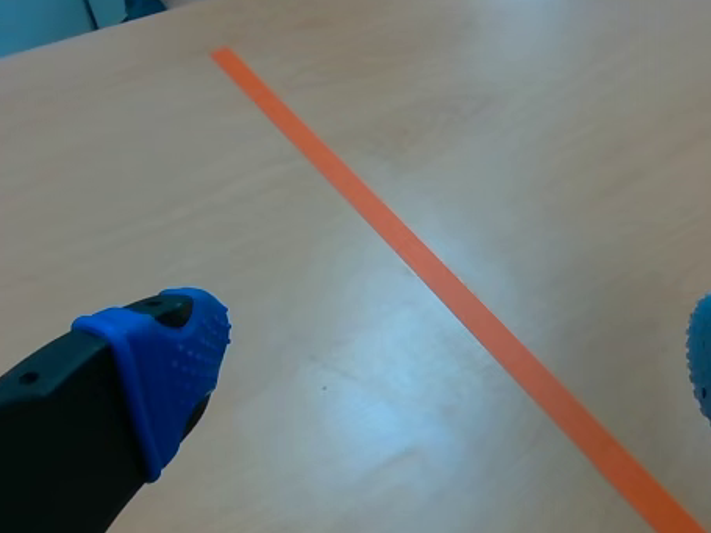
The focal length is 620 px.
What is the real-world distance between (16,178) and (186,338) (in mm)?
433

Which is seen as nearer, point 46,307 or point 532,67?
point 46,307

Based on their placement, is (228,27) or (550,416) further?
(228,27)

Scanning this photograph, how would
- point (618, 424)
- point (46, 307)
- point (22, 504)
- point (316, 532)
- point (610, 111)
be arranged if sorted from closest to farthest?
point (22, 504) → point (316, 532) → point (618, 424) → point (46, 307) → point (610, 111)

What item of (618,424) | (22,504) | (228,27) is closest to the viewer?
(22,504)

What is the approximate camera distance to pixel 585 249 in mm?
403

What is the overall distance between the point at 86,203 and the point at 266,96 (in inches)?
6.72

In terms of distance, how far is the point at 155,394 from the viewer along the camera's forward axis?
0.097 meters

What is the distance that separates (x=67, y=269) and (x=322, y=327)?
0.565 ft

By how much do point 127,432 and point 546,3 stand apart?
0.651m

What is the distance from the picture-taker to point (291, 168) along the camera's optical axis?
46.7 centimetres

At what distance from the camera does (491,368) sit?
346mm

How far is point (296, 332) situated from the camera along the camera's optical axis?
1.213ft

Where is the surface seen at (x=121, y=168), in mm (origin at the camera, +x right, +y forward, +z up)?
(-173, 474, 73)

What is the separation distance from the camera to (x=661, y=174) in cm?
45.1

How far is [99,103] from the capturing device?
52.7 centimetres

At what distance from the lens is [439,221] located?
1.396 feet

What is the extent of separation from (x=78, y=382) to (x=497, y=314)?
31.2cm

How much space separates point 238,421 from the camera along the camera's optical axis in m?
0.334

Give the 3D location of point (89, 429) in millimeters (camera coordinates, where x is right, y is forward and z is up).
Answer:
(-36, 86, -22)

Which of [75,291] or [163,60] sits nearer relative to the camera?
[75,291]

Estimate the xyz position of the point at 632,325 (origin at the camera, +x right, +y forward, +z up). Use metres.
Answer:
(0.169, 0.360, -0.036)

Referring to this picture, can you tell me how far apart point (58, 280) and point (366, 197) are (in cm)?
20.8
